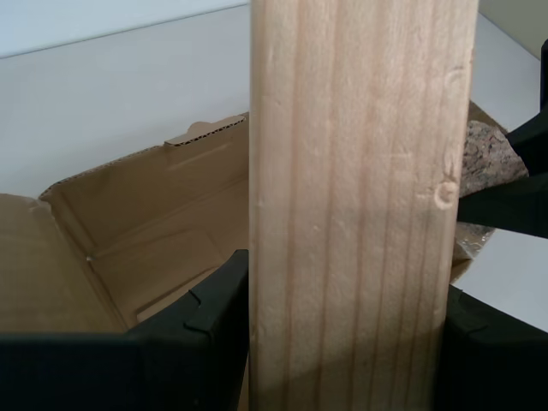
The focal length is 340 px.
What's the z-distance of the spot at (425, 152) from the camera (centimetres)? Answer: 6.5 cm
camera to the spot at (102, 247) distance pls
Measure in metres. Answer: 0.288 m
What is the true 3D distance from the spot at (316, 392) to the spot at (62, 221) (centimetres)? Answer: 22.2 cm
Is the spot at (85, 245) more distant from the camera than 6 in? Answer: Yes
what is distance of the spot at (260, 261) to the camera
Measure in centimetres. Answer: 6.7 cm
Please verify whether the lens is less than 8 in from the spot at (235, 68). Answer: No
